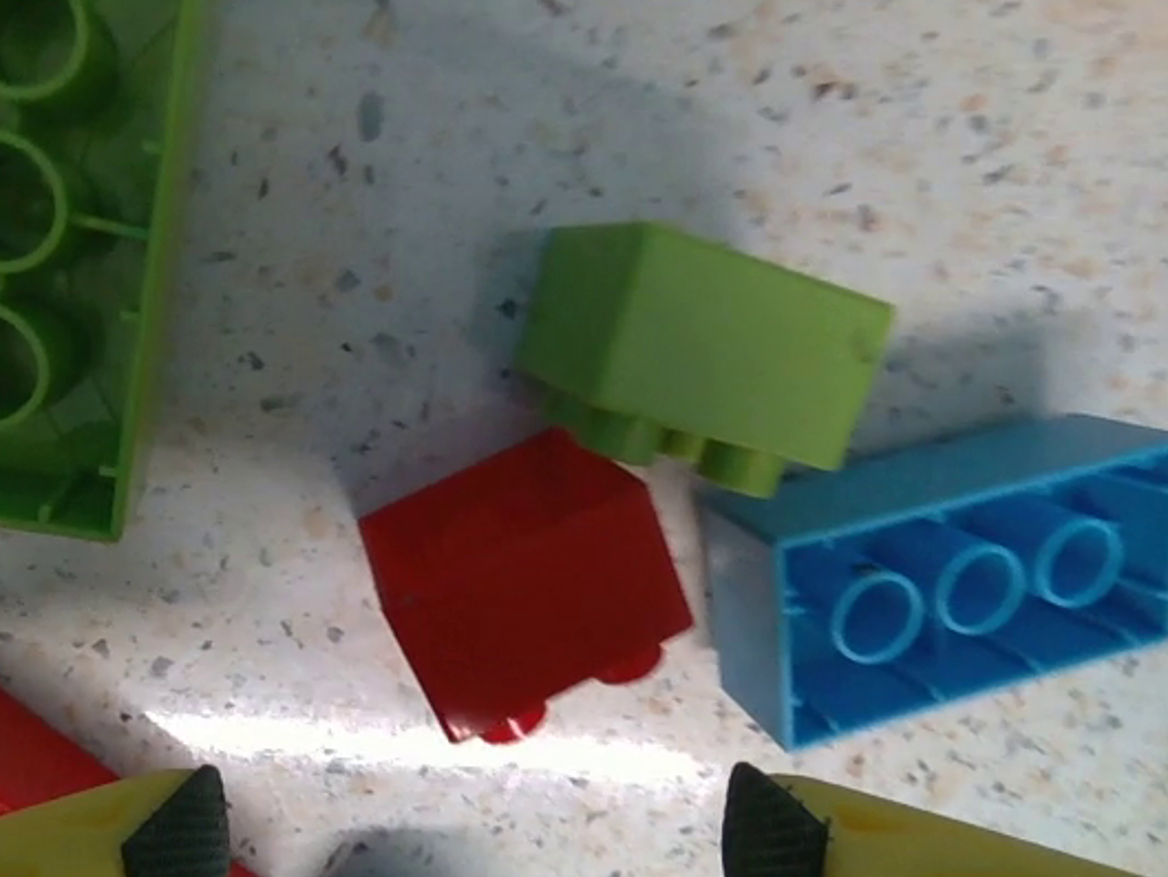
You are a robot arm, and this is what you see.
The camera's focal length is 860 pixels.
Question: Sweeping the small red block at <526, 582> farther from the lime cube at <709, 352>: fingers go on which side of the small red block at <526, 582>, left or right, in the camera view?
Answer: Right

Question: In a horizontally flipped copy of this photo, which side of the small red block at <526, 582> would the blue brick at <963, 568> be on: left or right?
Answer: Left

Question: If a plate must go to the left of both the blue brick at <963, 568> and the lime cube at <709, 352> in the image, which one must it go beside, the lime cube at <709, 352> or the blue brick at <963, 568>?
Answer: The lime cube

Question: If your eyes travel up the frame, which of the blue brick at <963, 568> or the lime cube at <709, 352> is the final one they meet?
Answer: The lime cube

